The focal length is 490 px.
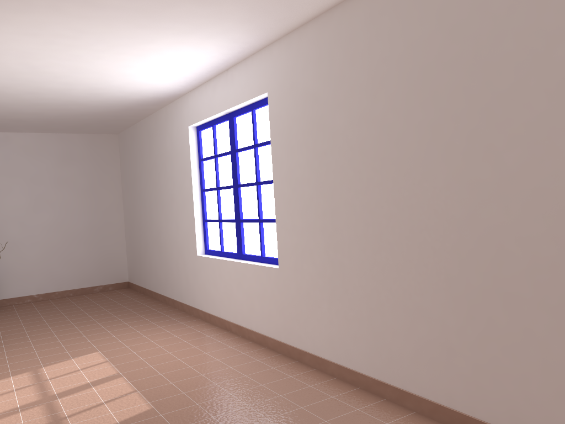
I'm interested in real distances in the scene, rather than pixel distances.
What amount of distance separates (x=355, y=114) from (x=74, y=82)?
2.94 meters

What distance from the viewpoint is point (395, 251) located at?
113 inches

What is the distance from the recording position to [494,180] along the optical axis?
2.30 meters

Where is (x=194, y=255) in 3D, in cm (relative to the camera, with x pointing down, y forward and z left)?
(49, 551, 99)

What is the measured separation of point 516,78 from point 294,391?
89.4 inches

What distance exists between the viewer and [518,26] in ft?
7.06

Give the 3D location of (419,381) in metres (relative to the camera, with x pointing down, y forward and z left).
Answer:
(0.97, 2.79, -0.78)

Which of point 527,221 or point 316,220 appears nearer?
point 527,221

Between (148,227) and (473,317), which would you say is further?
(148,227)

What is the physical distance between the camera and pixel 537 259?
2155 millimetres

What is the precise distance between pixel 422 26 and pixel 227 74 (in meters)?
2.32

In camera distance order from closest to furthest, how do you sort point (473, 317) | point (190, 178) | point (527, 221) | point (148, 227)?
1. point (527, 221)
2. point (473, 317)
3. point (190, 178)
4. point (148, 227)

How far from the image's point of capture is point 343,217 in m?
3.26

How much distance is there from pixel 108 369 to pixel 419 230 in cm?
273

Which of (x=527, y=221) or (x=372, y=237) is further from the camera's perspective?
(x=372, y=237)

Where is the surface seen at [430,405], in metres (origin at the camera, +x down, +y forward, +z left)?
(1.07, 2.72, -0.82)

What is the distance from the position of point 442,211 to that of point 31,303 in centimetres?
648

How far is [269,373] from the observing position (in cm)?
359

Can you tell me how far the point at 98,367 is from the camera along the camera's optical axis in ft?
13.1

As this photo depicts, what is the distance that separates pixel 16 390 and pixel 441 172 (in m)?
3.33

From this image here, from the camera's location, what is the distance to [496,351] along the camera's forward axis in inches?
92.8

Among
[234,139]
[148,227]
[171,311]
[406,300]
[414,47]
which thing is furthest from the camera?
[148,227]

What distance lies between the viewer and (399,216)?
2.83 meters
